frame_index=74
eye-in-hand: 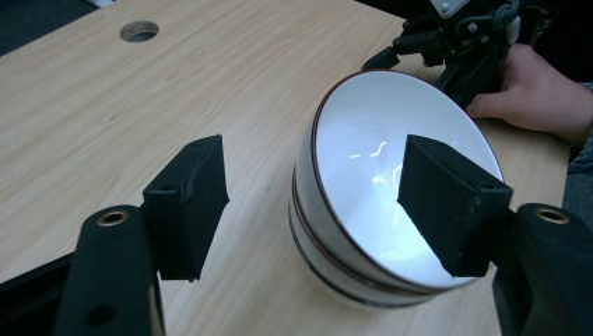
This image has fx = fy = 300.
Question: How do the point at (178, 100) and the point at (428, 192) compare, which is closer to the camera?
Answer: the point at (428, 192)

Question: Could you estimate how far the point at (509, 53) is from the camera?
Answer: approx. 11.7 in

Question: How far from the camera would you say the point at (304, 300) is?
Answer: approx. 9.1 in

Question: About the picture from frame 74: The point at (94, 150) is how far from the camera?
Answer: approx. 11.5 in

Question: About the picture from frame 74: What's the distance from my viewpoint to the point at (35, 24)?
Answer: approx. 56.5 in

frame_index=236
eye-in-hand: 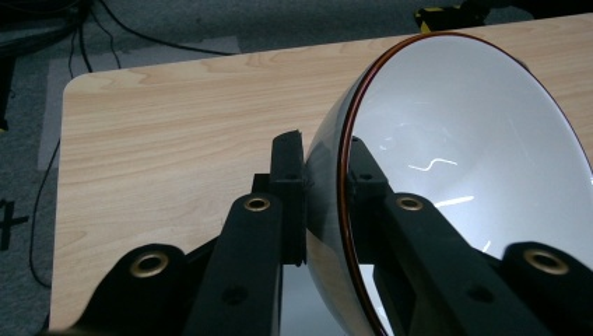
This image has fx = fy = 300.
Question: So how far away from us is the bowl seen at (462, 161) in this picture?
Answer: approx. 6.9 in

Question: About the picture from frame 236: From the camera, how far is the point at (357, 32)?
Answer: approx. 57.6 in

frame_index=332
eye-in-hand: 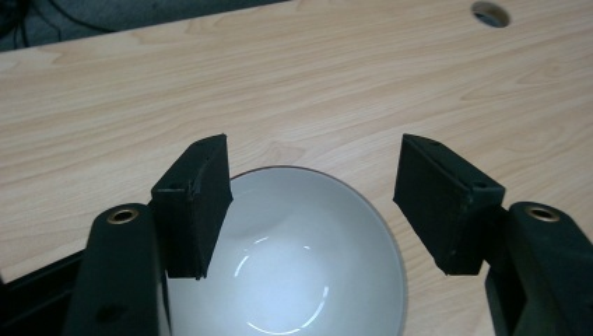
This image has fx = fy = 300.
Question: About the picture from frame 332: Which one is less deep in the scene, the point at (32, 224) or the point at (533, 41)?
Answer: the point at (32, 224)

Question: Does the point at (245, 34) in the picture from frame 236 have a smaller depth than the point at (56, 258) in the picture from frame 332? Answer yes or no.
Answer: no

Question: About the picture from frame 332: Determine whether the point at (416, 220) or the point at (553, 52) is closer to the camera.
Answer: the point at (416, 220)

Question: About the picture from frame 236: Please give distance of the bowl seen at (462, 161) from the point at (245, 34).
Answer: approx. 54.6 in

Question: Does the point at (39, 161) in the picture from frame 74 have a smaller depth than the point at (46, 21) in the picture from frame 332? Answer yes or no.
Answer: yes

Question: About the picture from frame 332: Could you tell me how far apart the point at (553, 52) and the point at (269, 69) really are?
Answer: approx. 13.5 in

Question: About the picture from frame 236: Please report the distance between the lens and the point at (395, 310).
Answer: approx. 2.8 in

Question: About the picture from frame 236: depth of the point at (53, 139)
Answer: approx. 43.8 in

